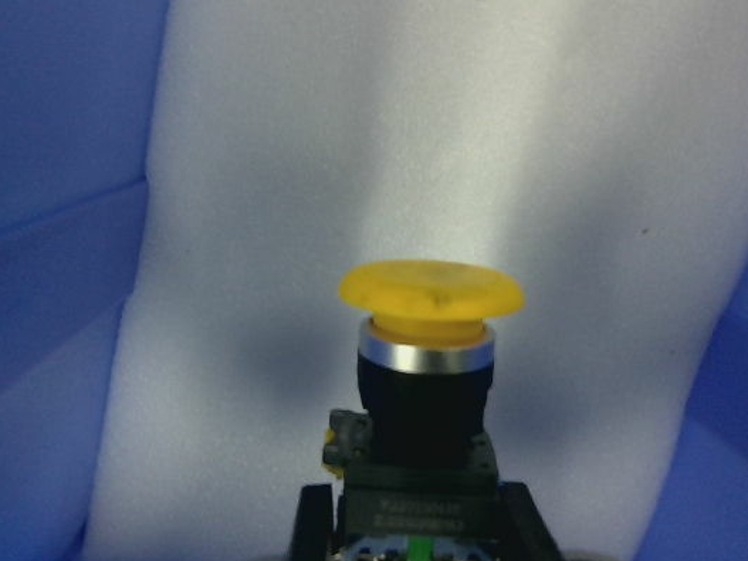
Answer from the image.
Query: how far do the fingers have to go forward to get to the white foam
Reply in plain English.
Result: The white foam is 3.4 centimetres ahead.
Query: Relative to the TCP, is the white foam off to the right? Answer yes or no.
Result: Yes
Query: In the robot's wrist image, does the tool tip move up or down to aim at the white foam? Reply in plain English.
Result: Go up.
